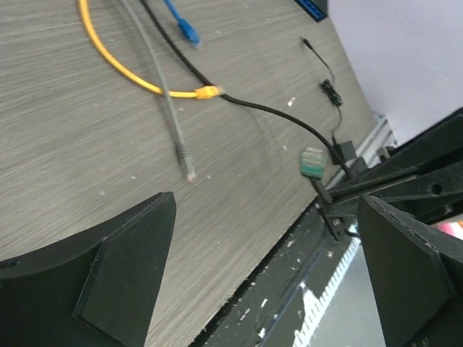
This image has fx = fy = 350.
Prompt: How much space is there between your fingertips and the plug at 186,28? Roughly is fine.
Response: 0.34 meters

